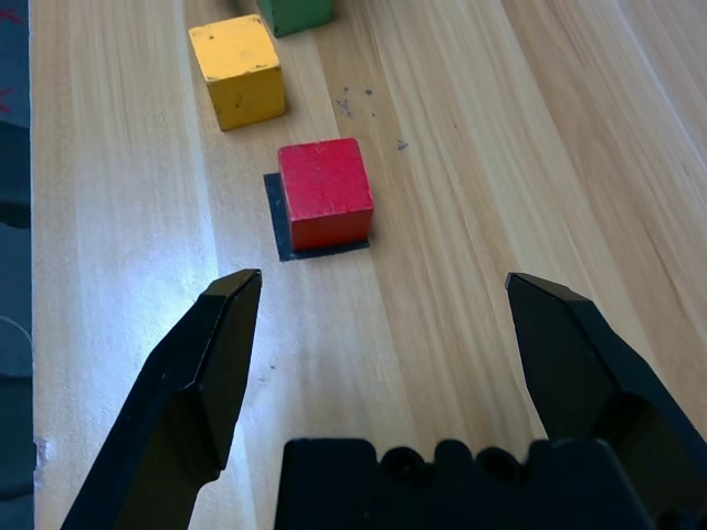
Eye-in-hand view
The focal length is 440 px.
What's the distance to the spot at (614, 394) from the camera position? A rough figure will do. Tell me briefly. 3 in, roughly.
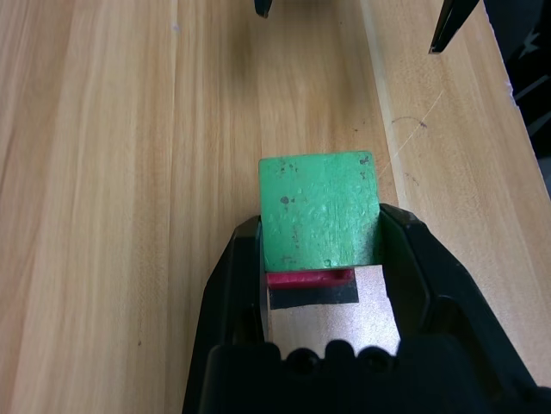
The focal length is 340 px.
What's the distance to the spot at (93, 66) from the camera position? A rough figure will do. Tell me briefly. 9 in, roughly.
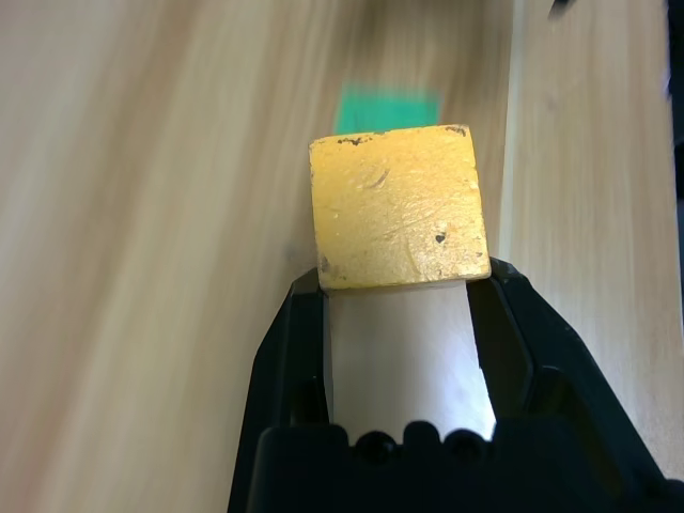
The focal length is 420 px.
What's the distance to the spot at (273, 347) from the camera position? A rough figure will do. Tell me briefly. 4 in, roughly.
